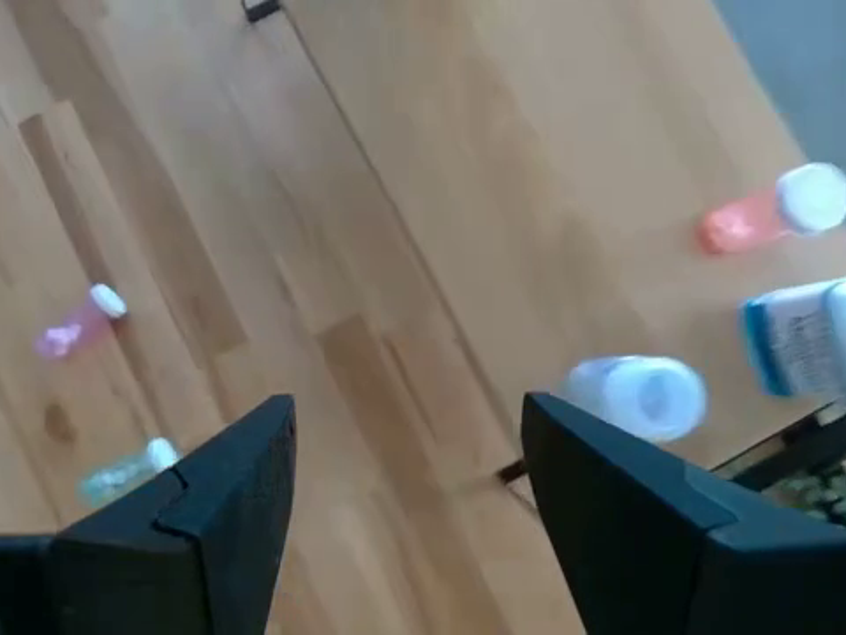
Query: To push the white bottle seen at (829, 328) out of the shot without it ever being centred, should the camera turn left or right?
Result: left
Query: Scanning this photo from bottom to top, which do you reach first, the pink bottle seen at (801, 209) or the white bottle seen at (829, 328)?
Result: the white bottle
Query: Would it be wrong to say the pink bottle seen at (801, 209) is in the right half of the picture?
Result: no
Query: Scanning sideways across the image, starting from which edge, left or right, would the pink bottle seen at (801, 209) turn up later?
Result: left
